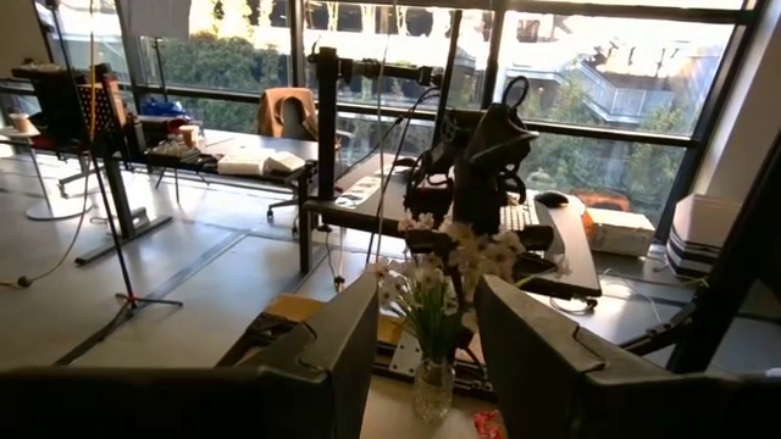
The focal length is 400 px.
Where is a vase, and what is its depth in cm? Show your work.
Pixel: (435, 373)
Edges: (413, 389), (452, 392)
Size in the image = √((452 − 413)² + (392 − 389)²) = 39 px
True size ≈ 6.2 cm
Distance = focal length × true size ÷ size in the image = 400 × 6.2 ÷ 39 = 63.6 cm
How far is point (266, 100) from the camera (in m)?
3.15
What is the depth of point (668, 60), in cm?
296.1
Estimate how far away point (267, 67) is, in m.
3.52
